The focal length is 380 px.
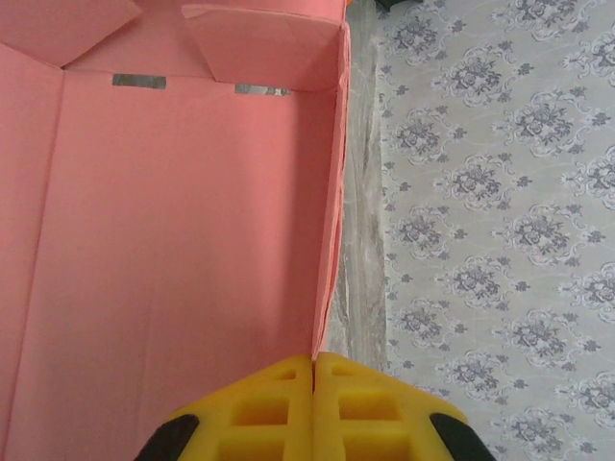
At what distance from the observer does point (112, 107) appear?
0.134m

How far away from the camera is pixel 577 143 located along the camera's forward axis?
0.375 meters

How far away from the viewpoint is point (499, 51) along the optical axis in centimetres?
39.7

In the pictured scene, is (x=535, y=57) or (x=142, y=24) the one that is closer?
(x=142, y=24)

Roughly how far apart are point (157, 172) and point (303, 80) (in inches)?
2.42

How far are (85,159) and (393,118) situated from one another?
0.391 m

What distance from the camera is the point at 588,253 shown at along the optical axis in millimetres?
382

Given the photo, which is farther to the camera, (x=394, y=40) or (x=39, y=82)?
(x=394, y=40)

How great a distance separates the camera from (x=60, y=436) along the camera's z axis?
0.413 feet

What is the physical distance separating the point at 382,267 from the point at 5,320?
1.222 feet

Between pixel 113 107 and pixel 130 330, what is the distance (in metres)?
0.081

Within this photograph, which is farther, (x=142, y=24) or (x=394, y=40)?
(x=394, y=40)

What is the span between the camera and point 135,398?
131 mm

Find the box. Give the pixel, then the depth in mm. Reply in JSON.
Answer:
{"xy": [183, 221], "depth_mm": 135}

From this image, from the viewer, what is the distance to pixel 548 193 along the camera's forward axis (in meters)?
0.393

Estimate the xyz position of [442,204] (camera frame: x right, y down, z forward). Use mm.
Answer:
(159, -32, 446)

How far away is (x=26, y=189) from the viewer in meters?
0.125

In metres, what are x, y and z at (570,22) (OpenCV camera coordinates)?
(0.256, -0.204, 0.364)
